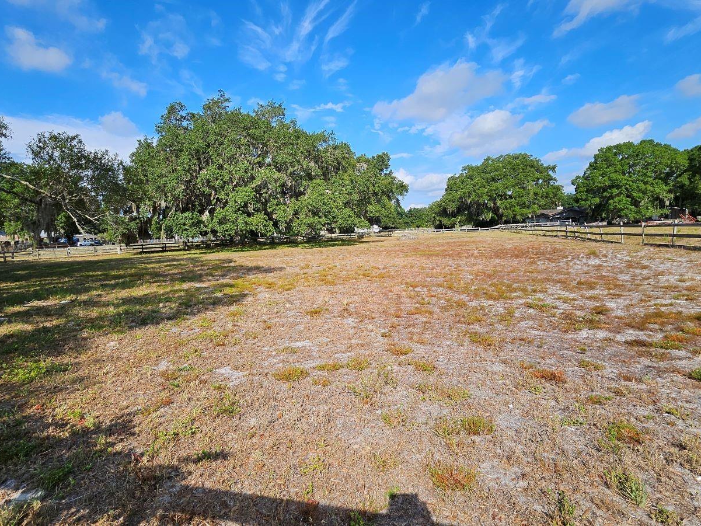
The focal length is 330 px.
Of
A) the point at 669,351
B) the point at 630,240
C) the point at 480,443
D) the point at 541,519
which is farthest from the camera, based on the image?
the point at 630,240

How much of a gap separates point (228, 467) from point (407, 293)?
24.1 ft

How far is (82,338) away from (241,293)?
4463mm

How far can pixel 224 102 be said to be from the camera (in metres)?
32.8

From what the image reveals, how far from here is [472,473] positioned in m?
2.59

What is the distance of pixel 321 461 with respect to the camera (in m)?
2.78

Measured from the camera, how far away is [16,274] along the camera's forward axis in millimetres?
16532

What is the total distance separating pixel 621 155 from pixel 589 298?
64.9 m

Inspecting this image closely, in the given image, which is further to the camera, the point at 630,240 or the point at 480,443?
the point at 630,240

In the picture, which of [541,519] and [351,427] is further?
[351,427]

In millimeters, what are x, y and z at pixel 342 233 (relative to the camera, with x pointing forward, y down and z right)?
(63346, -5656, -1857)

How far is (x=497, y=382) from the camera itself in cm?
408

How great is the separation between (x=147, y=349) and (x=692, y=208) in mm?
73860

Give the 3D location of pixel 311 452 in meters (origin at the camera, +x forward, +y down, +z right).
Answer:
(2.90, 1.67, -0.36)

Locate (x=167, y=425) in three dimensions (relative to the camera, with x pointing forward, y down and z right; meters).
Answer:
(3.27, 1.65, -1.87)

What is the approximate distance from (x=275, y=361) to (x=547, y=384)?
3584 millimetres

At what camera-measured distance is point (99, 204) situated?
2307cm

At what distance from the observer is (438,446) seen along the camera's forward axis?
2.92 metres

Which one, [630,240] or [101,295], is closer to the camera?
[101,295]

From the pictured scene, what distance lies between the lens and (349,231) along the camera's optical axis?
6809cm

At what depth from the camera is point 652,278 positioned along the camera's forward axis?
9628 millimetres

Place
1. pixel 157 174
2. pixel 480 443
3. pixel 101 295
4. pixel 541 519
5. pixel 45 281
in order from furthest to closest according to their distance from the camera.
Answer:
pixel 157 174 > pixel 45 281 > pixel 101 295 > pixel 480 443 > pixel 541 519

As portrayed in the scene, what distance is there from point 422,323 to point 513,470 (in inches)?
160
